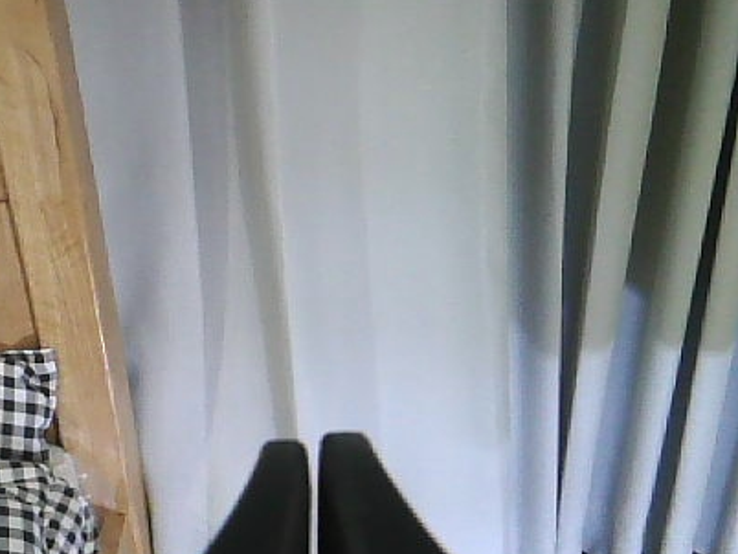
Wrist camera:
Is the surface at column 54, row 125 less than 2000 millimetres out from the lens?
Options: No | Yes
Yes
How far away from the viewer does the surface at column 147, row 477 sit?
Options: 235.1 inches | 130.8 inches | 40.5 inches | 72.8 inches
40.5 inches
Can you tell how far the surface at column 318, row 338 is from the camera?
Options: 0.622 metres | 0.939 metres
0.939 metres
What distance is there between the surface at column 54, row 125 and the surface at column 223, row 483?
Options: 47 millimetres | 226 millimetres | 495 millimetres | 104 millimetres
495 millimetres
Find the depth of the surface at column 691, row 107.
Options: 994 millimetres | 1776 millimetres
994 millimetres
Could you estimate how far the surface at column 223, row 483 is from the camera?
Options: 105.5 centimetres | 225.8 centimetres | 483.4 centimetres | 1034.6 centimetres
105.5 centimetres
